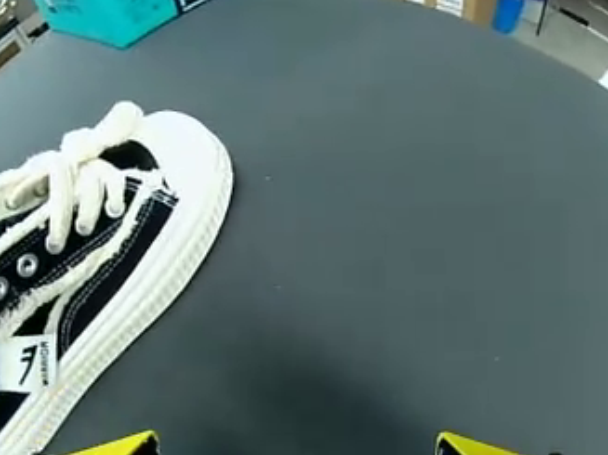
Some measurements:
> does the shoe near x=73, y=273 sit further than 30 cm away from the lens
No
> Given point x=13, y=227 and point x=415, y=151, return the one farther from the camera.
Point x=415, y=151
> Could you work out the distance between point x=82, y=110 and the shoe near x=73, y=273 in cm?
~26.6 cm
